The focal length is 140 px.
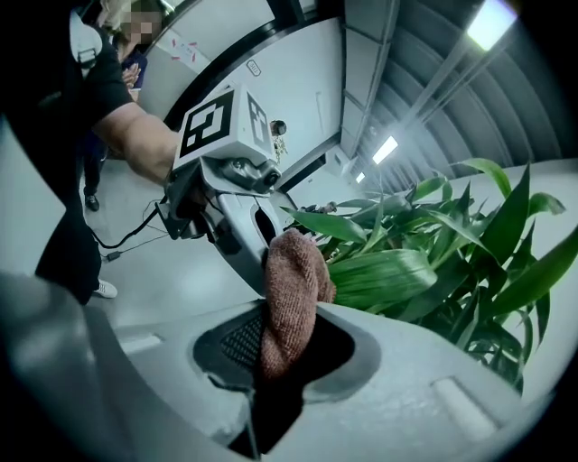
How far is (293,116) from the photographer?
7.471ft

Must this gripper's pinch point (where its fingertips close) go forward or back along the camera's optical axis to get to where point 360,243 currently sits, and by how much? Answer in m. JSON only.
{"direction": "forward", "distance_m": 0.149}

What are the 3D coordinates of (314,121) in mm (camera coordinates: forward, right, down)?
(2686, 568, -2570)

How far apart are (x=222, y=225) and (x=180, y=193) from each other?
41 mm

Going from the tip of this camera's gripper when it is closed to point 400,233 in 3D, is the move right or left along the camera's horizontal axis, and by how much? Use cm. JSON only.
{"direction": "right", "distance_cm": 23.0}

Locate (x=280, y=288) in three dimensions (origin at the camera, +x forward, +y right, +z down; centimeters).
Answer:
(7.9, -0.6, 3.5)

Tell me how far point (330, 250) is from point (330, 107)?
141.85 inches

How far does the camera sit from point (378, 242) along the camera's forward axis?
0.774 feet

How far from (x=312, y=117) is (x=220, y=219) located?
11.697 feet

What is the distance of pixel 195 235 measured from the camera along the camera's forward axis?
127 mm

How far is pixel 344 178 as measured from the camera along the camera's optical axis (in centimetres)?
430.7

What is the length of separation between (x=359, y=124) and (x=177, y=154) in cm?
337.2

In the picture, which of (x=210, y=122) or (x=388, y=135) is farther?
(x=388, y=135)

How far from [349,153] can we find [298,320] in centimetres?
475.7

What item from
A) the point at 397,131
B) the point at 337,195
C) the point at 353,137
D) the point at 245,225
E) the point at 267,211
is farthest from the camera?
the point at 337,195

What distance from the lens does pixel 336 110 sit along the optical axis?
2.563m

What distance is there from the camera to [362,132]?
2.523m

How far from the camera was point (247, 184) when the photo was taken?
11.7cm

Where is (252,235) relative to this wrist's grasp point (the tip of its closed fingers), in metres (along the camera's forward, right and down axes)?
(0.001, -0.024, -0.048)

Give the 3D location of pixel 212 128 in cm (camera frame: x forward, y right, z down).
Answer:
(7.6, -5.5, -7.2)

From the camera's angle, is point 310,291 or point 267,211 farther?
point 267,211

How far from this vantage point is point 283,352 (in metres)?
0.065

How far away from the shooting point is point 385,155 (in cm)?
223.7

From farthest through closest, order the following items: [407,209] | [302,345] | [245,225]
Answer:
[407,209] → [245,225] → [302,345]

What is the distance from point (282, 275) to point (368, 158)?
14.270 feet

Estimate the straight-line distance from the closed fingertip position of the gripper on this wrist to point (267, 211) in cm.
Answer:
8.9

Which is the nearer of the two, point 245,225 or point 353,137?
point 245,225
